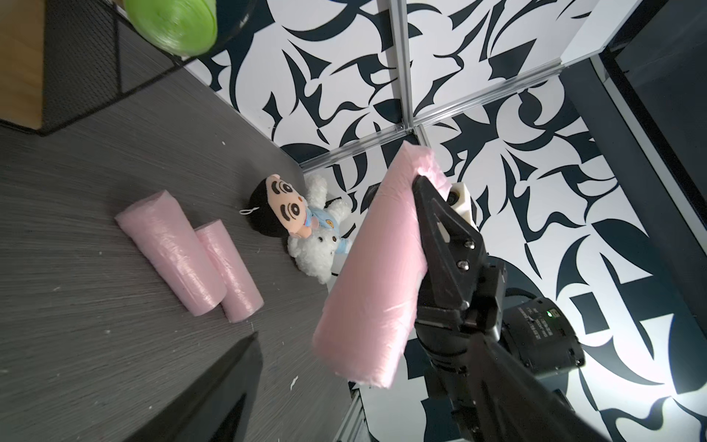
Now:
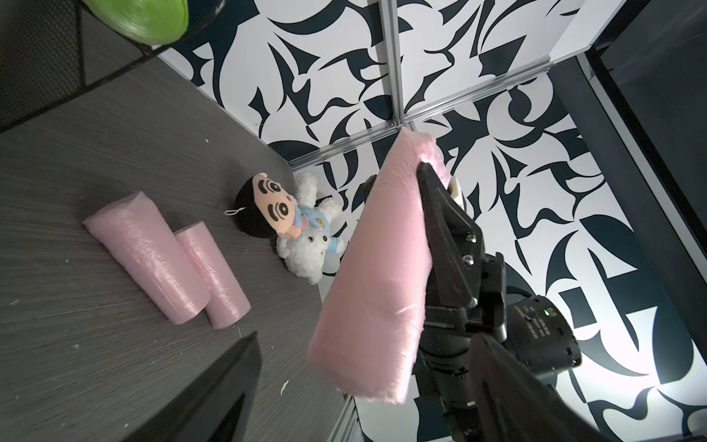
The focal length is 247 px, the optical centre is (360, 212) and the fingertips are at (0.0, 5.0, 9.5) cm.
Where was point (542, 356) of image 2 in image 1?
[545, 357]
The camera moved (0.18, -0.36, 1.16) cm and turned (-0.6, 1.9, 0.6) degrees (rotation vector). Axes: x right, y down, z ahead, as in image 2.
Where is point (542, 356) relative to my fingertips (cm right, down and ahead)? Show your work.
Same point in image 1: (545, 357)
Lens distortion: small
With the camera's turn undone = (545, 357) rotated by (0.6, -1.9, -0.6) degrees = (533, 348)
Disparity in x = 533 - 542 = -9 px, too small to triangulate
Depth ~ 18.9 cm
Right of the camera ~ 14.0 cm
Down from the camera ~ 10.4 cm
Offset = (right, down, depth) - fingertips = (14.0, 10.4, 18.9) - (0.0, 5.0, 9.5) = (14.0, 5.4, 9.4) cm
Is that point where the fingertips would close? no
